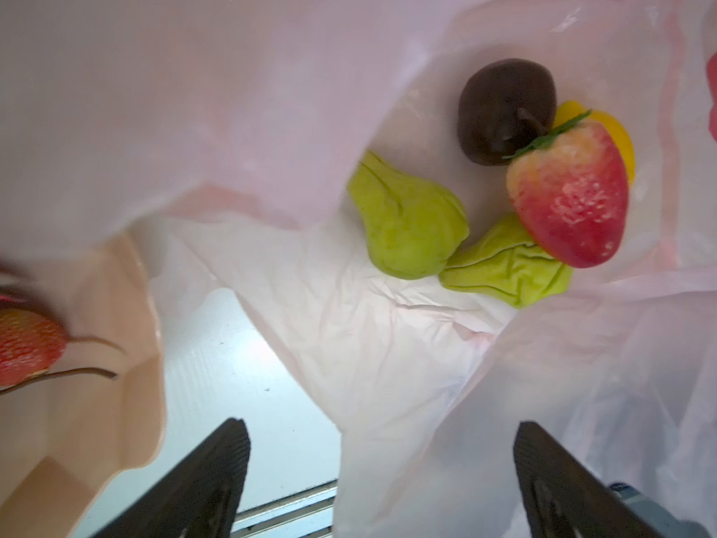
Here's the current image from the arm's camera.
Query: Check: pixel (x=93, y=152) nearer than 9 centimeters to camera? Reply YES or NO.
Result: NO
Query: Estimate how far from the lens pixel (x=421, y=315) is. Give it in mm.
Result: 240 millimeters
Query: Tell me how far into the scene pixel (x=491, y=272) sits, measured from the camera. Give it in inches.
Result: 8.0 inches
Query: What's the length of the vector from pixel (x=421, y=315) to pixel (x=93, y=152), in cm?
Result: 23.2 centimeters
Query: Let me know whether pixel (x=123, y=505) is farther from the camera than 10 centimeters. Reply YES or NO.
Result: YES
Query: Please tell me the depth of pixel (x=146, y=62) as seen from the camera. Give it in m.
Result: 0.178 meters
